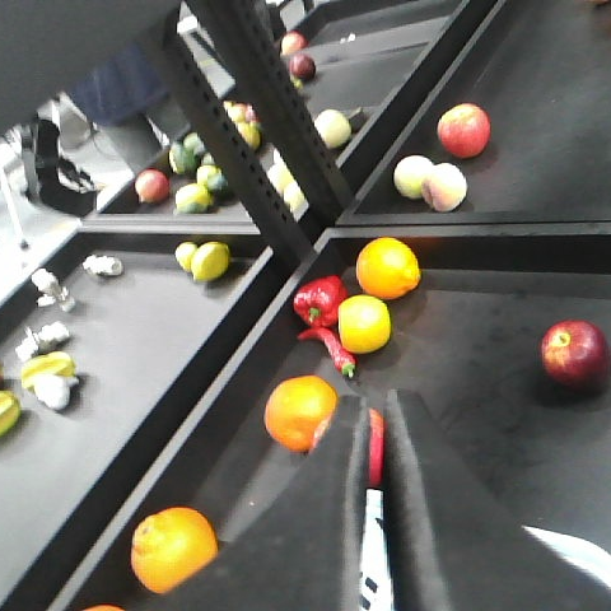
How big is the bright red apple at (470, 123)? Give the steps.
Actual size ≈ 9.9 cm
Opposite edges: (446, 149), (484, 110)
Size in the image = √((484 - 446)² + (149 - 110)²) = 54 px
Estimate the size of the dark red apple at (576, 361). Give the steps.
Actual size ≈ 7.7 cm
Opposite edges: (576, 320), (576, 390)
Size in the image = 390 - 320 = 70 px
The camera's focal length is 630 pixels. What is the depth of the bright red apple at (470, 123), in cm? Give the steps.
Distance = focal length × actual size / size in the image = 630 × 9.9 / 54 = 115.5 cm
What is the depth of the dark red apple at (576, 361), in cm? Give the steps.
Distance = focal length × actual size / size in the image = 630 × 7.7 / 70 = 69.3 cm
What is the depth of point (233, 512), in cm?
82.0
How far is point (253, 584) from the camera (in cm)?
6.1
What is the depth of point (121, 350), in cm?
121.5
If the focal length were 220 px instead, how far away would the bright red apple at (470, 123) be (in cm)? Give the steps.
Distance = focal length × actual size / size in the image = 220 × 9.9 / 54 = 40.3 cm
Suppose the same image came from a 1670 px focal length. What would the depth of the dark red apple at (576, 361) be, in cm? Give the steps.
Distance = focal length × actual size / size in the image = 1670 × 7.7 / 70 = 183.7 cm
